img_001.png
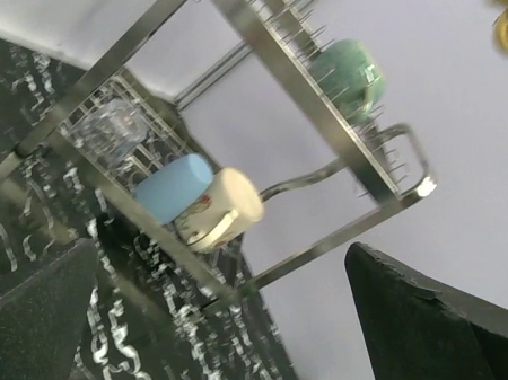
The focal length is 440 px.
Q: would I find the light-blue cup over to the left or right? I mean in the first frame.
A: left
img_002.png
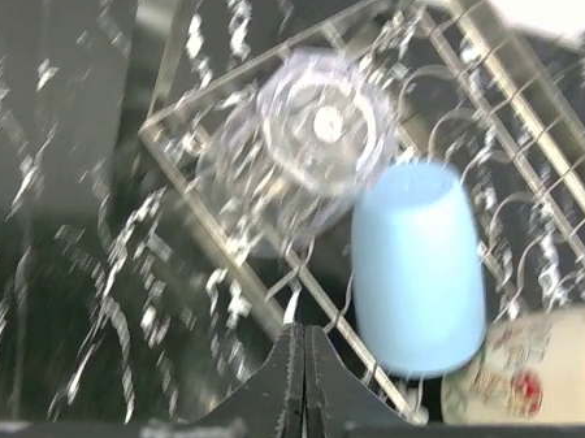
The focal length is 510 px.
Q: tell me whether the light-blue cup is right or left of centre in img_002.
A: right
